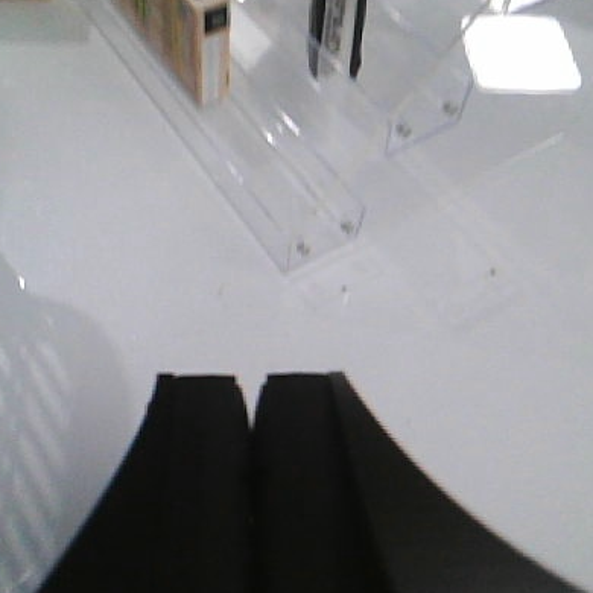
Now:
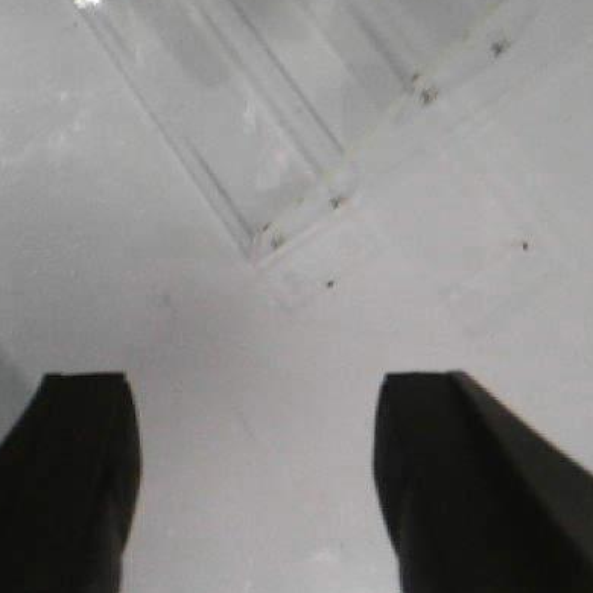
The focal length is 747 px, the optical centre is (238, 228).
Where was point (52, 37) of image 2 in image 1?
[148, 134]
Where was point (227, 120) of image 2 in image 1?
[269, 187]
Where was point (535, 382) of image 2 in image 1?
[507, 367]
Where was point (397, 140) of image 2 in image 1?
[394, 204]
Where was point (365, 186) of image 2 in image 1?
[370, 231]
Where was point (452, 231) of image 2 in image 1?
[437, 263]
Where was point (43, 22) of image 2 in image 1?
[142, 125]
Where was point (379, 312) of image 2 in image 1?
[382, 312]
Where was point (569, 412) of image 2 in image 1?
[535, 389]
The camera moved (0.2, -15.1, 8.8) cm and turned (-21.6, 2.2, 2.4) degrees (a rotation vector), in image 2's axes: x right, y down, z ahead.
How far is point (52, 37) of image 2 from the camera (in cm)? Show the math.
Match in image 1: (148, 134)
Lens distortion: small
With the camera's turn undone = (148, 134) rotated by (21.6, -2.2, -2.4) degrees = (94, -178)
Shift in y = -178 − 37 = -215 px
Pixels from centre = -178 − 228 = -406 px
Depth = (focal length × move down − pixels from centre × move ahead) ÷ shift = (747 × (-15.1) − (-406) × 8.8) ÷ (-215) = (-11279.7 − (-3572.8)) ÷ (-215) = -7706.9 ÷ (-215) = 35.8 cm
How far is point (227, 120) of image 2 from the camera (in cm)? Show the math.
Match in image 1: (269, 187)
Lens distortion: small
With the camera's turn undone = (269, 187) rotated by (21.6, -2.2, -2.4) degrees = (233, -117)
Shift in y = -117 − 120 = -237 px
Pixels from centre = -117 − 228 = -345 px
Depth = (focal length × move down − pixels from centre × move ahead) ÷ shift = (747 × (-15.1) − (-345) × 8.8) ÷ (-237) = (-11279.7 − (-3036)) ÷ (-237) = -8243.7 ÷ (-237) = 34.8 cm
